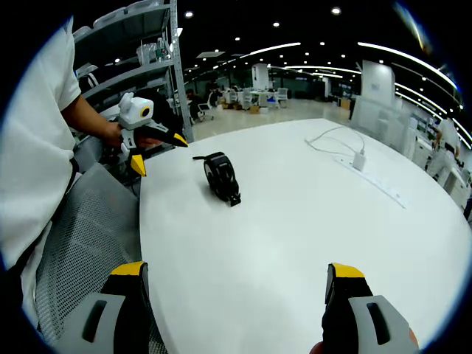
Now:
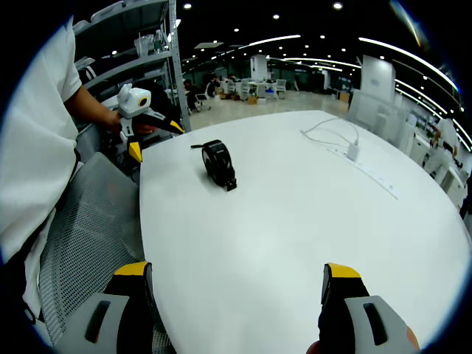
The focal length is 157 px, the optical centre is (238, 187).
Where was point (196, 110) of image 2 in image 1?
[199, 120]
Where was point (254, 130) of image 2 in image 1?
[257, 141]
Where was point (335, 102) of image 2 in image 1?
[336, 109]
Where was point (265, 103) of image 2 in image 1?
[268, 112]
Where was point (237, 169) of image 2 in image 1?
[241, 183]
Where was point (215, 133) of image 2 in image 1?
[218, 145]
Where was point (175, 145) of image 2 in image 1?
[177, 156]
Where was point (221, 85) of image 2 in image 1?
[223, 94]
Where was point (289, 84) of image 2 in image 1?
[290, 92]
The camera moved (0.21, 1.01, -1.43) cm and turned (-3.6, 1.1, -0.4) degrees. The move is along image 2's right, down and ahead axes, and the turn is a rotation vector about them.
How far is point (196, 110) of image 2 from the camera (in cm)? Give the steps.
Match in image 1: (199, 120)
Lens distortion: too large to triangulate
Depth ≈ 332.2 cm
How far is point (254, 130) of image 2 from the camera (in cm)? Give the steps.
Match in image 1: (257, 141)
Lens distortion: small
Without the rotation = (257, 141) rotated by (3.6, -1.1, 0.4) degrees = (255, 130)
Shift in x = 255 - 254 = 1 px, too small to triangulate
Depth ≈ 55.6 cm
